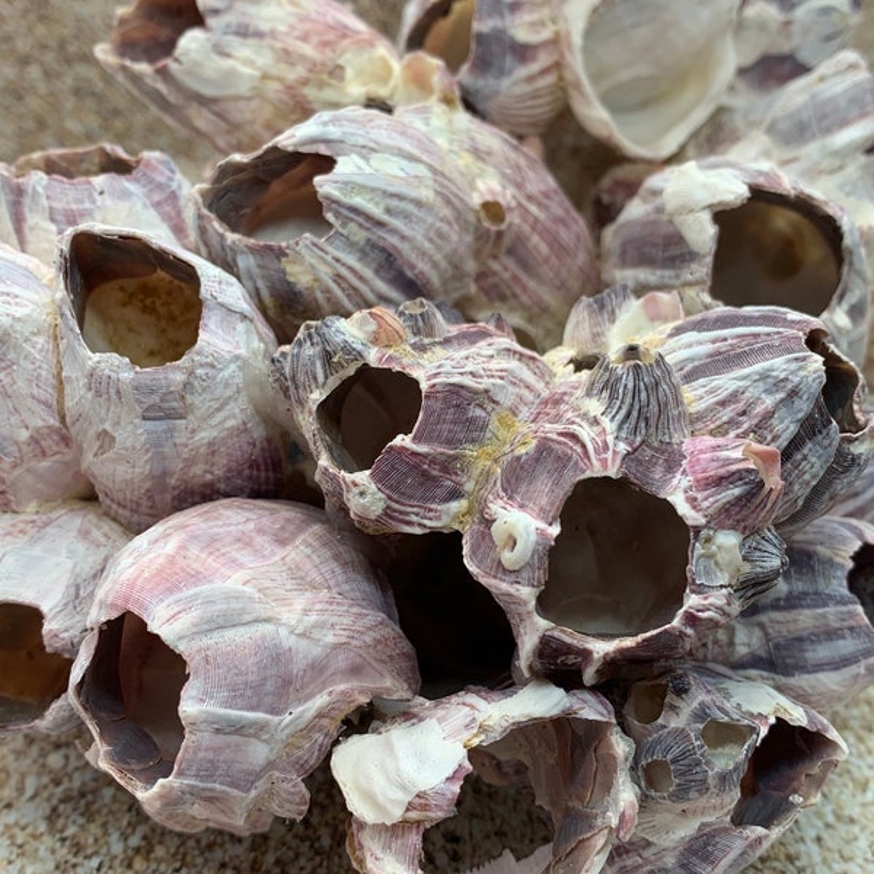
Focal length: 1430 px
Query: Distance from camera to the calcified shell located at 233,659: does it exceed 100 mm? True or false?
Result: true
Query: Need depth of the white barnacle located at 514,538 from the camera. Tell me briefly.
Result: The white barnacle located at 514,538 sits about 150 mm away.
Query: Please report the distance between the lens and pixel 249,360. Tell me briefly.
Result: Depth: 171 mm.
